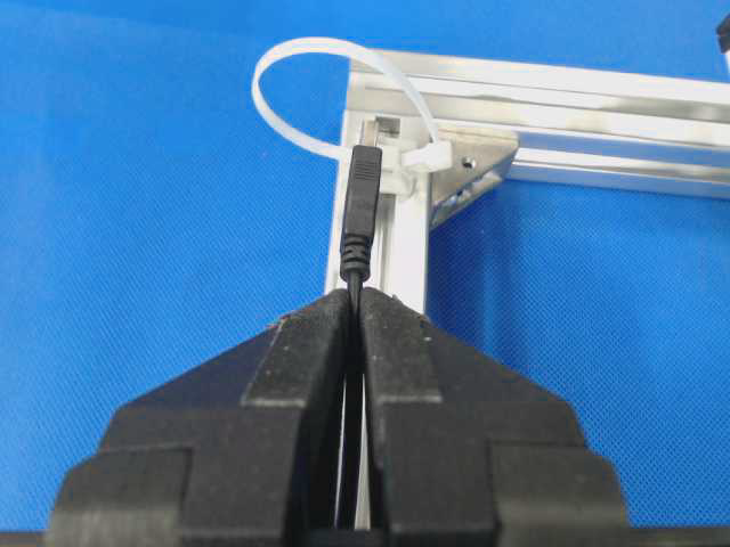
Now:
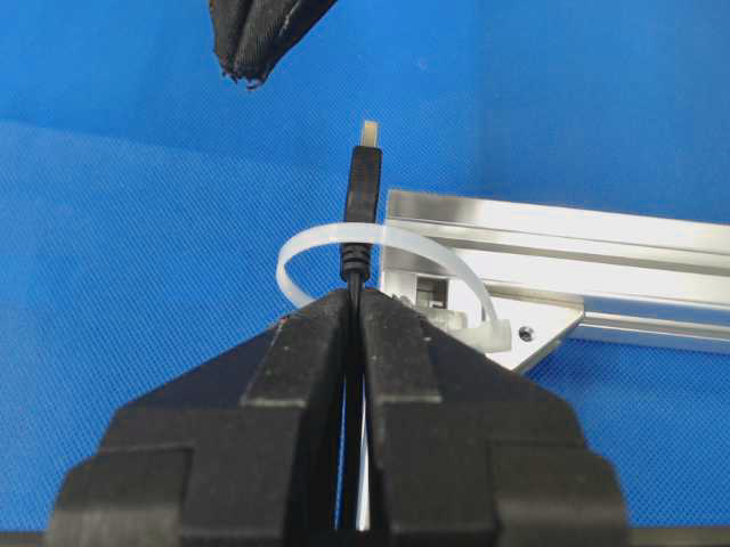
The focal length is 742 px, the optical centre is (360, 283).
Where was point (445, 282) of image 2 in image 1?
[399, 120]
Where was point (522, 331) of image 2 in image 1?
[465, 161]
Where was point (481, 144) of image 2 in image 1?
[438, 20]
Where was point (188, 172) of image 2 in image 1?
[174, 44]
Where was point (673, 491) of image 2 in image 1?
[596, 302]
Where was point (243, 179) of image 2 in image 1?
[223, 50]
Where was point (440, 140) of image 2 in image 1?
[401, 17]
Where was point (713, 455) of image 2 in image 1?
[632, 274]
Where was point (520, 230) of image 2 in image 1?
[465, 79]
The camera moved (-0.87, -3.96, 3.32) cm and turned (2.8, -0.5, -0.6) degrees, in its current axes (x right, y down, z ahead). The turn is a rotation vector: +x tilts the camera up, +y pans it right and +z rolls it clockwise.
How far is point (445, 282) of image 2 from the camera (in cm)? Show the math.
Match in image 1: (399, 120)
Lens distortion: small
Without the rotation = (399, 120) rotated by (-2.8, 0.5, 0.6) degrees = (407, 158)
Parallax in y = 158 - 282 = -124 px
Pixels from centre = 158 - 283 = -125 px
Depth = (focal length * move down - pixels from centre * move ahead) / parallax = (742 * (-3.96) - (-125) * 3.32) / (-124) = (-2938.32 - (-415)) / (-124) = -2523.32 / (-124) = 20.3 cm
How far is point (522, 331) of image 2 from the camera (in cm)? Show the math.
Match in image 1: (465, 161)
Lens distortion: small
Without the rotation = (465, 161) rotated by (-2.8, 0.5, 0.6) degrees = (472, 199)
Parallax in y = 199 - 331 = -132 px
Pixels from centre = 199 - 283 = -84 px
Depth = (focal length * move down - pixels from centre * move ahead) / parallax = (742 * (-3.96) - (-84) * 3.32) / (-132) = (-2938.32 - (-278.88)) / (-132) = -2659.44 / (-132) = 20.1 cm
